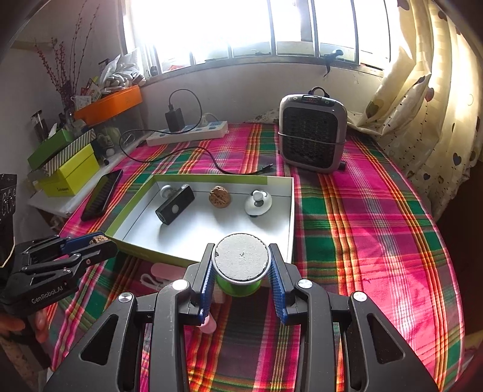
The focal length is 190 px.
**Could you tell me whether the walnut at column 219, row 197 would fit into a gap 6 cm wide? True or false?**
true

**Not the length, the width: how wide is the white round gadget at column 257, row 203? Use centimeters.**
3.4 cm

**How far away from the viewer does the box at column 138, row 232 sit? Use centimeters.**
25.1 cm

